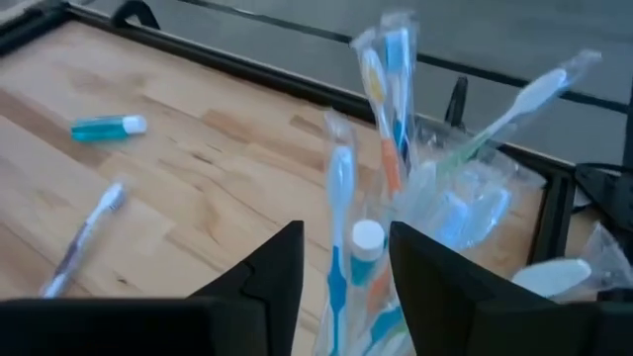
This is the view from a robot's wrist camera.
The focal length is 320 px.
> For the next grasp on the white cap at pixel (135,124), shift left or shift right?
left
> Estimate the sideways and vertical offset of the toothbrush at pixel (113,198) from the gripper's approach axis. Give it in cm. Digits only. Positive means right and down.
[-23.5, 8.7]
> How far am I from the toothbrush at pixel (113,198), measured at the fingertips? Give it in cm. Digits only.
33.8
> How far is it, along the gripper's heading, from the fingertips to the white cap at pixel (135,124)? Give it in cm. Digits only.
31.9
